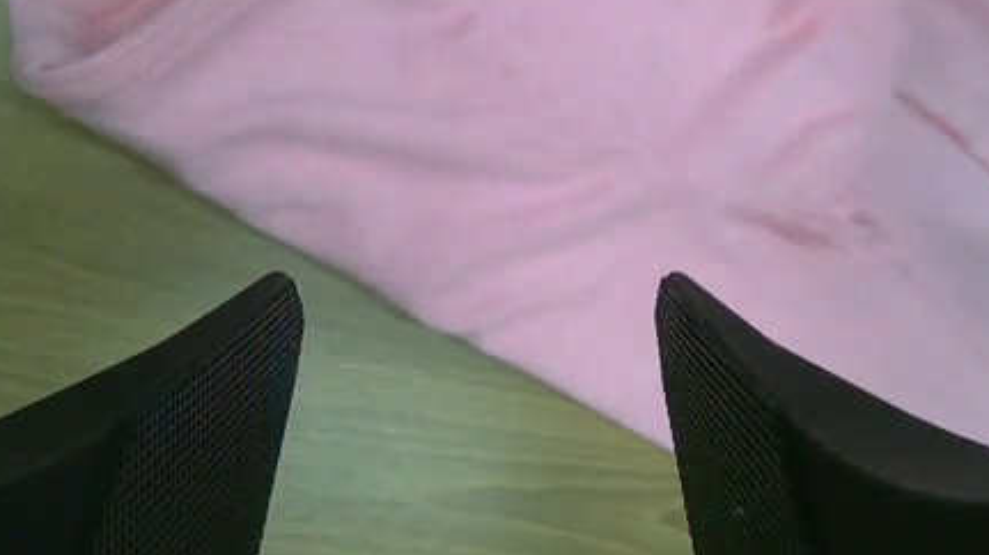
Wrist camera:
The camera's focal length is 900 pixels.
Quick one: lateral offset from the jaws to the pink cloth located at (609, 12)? 4.0 cm to the right to line up with the pink cloth located at (609, 12).
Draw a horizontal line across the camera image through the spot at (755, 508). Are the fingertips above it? Yes.
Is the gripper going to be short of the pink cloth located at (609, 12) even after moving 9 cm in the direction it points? Yes.
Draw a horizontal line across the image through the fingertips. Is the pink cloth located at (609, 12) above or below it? The pink cloth located at (609, 12) appears above the fingertips in the image.
